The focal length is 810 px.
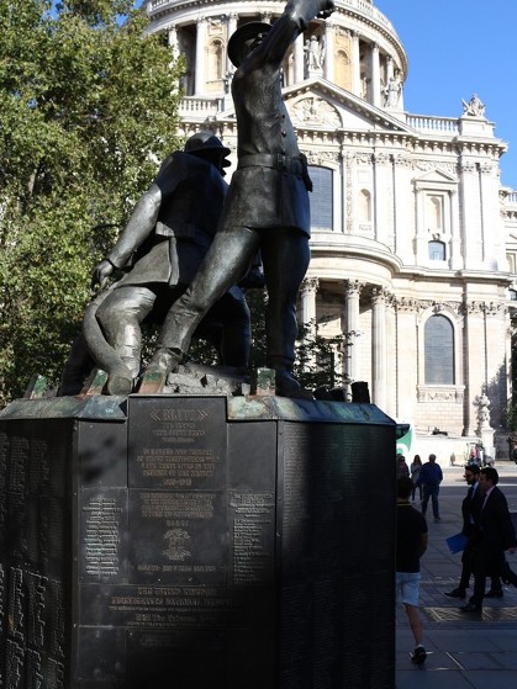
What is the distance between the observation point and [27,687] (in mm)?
4614

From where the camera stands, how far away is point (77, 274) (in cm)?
1861

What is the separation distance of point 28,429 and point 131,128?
18.2m

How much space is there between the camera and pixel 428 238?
174 ft

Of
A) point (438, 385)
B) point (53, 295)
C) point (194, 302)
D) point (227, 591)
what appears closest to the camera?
point (227, 591)

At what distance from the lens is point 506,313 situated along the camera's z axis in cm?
5417

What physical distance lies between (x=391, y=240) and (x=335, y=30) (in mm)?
23077

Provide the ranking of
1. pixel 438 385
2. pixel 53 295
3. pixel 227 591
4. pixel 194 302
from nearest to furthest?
pixel 227 591, pixel 194 302, pixel 53 295, pixel 438 385

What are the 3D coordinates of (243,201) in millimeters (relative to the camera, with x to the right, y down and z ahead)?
(-94, -907, 5160)

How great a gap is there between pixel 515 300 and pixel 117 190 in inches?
2169

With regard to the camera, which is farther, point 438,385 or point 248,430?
point 438,385

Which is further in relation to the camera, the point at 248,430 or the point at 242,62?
the point at 242,62

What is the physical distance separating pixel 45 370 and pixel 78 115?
22.9 ft

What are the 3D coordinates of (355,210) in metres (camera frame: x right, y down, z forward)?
(6.07, -8.37, 50.81)

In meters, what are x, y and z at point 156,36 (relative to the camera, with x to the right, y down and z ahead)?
(-3.02, -9.08, 23.96)

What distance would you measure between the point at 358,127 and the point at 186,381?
159ft

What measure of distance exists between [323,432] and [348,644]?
1.25 metres

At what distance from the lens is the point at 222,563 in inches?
171

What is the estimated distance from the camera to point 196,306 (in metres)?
5.10

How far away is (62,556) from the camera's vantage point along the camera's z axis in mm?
4449

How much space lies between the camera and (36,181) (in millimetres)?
21745

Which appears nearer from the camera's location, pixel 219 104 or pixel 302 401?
pixel 302 401

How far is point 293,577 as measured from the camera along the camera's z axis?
4.36 m
